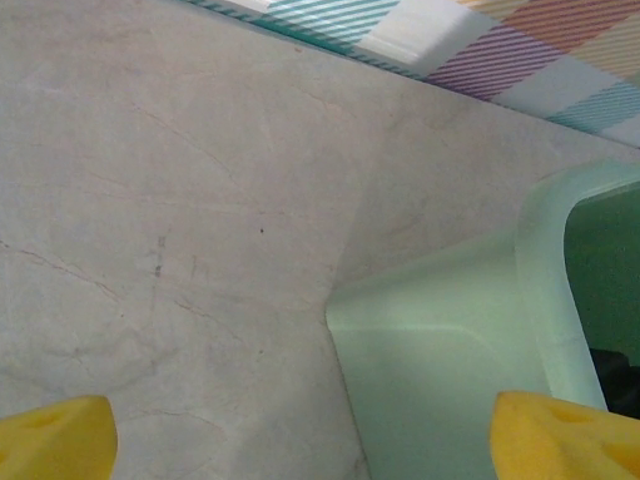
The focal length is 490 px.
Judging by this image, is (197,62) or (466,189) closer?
(197,62)

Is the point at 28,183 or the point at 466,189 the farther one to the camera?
the point at 466,189

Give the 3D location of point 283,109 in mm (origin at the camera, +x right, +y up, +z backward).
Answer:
(-28, 99, -371)

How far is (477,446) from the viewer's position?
241 mm

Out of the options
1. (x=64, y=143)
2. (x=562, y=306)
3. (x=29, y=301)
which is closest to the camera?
(x=562, y=306)

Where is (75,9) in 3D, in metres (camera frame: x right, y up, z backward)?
(-0.157, 0.148, -0.304)

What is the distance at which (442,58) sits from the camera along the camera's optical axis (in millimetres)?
448

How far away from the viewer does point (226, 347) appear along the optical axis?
0.309 m

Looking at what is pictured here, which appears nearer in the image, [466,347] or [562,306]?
[562,306]

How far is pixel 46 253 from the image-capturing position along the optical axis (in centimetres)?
26.7

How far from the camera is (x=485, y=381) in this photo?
0.749 feet

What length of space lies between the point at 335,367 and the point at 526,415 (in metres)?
0.273

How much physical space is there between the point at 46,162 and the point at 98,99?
5.3 cm

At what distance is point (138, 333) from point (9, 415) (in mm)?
75

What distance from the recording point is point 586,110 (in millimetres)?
547

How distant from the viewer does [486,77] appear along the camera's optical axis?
1.574ft

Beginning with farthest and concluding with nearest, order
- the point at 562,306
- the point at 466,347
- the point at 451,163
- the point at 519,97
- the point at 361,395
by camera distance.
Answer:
the point at 519,97 > the point at 451,163 > the point at 361,395 > the point at 466,347 > the point at 562,306

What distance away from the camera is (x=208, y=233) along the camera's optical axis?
1.045 feet

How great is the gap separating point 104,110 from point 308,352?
8.12 inches

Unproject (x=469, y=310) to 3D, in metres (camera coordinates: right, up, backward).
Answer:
(0.068, -0.032, -0.228)

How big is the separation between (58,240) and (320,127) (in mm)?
207

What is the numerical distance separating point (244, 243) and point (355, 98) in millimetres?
165

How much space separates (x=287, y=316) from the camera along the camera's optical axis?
336mm
